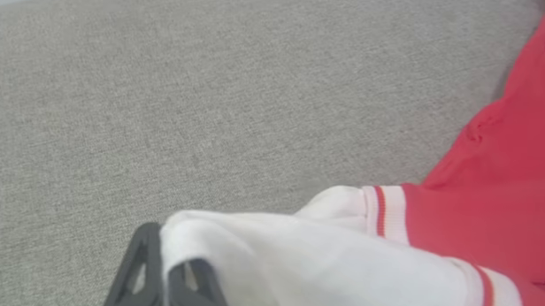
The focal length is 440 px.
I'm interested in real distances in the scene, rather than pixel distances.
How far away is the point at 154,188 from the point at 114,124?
55 millimetres

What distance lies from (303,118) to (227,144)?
1.81 inches

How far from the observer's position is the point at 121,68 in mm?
274

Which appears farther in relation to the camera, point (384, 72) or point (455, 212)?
point (384, 72)

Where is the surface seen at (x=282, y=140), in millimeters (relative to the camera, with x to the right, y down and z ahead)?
(5, -7, 237)

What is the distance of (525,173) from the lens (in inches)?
8.82

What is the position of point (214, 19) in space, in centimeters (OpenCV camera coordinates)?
(-4.3, -9.7, 32.4)

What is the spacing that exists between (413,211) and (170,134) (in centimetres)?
12.6

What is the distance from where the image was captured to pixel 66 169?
20.9cm

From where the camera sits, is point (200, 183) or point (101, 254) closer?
point (101, 254)

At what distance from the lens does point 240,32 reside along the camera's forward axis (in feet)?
1.021

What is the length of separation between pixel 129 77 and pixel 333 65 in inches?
5.00

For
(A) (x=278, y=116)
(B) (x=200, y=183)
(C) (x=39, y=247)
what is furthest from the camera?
(A) (x=278, y=116)

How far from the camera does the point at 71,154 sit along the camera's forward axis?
0.217 m

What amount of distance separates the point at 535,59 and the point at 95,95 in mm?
265

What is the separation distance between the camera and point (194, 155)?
224 mm

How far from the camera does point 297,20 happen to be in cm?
32.6

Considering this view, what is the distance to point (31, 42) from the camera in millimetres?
297

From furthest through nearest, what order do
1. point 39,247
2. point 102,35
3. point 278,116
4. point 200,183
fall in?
point 102,35
point 278,116
point 200,183
point 39,247

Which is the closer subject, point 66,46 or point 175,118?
point 175,118

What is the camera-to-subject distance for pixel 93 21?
32.0cm

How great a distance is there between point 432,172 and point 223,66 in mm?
137

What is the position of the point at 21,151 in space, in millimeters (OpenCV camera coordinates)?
(-135, -2, 216)
